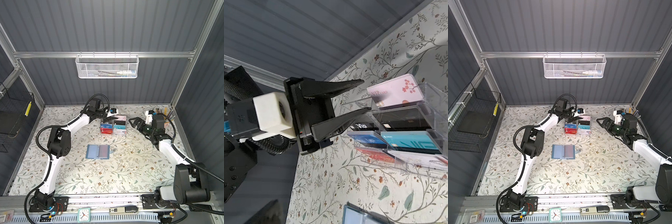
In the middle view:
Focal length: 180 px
Is the point at column 284, row 192 more than 100cm from where the picture was taken?
no
How distant is the point at column 330, row 36 from the pale pink VIP card @ column 396, row 90?
41.5cm
Range to the pale pink VIP card @ column 396, row 90?
21.7cm
